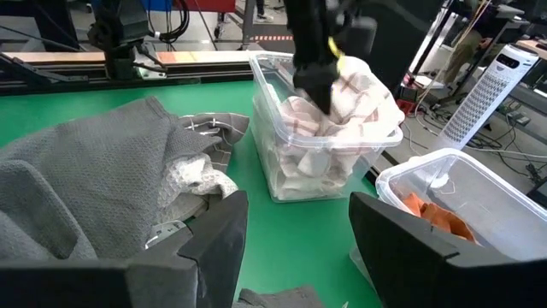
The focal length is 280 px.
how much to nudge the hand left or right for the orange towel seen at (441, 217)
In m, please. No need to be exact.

0.22 metres to the right, roughly.

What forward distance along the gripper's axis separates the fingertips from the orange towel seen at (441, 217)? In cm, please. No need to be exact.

23 centimetres more.

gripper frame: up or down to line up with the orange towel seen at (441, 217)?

Move down.

